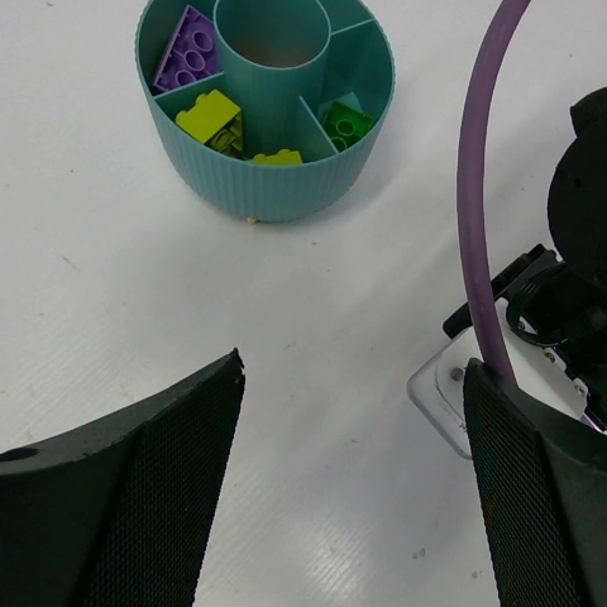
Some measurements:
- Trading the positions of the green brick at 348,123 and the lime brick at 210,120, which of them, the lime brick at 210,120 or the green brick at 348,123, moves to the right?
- The lime brick.
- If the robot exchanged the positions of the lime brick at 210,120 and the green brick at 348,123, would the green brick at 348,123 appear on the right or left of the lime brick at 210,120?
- Left.
